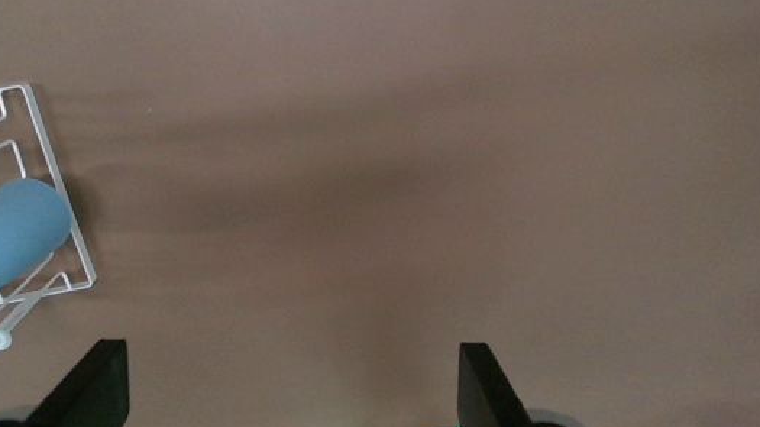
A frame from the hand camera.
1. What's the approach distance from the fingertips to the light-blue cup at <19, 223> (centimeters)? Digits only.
33.1
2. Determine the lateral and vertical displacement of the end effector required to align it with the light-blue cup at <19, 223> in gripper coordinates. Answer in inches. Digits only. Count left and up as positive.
[+10.6, -1.7]
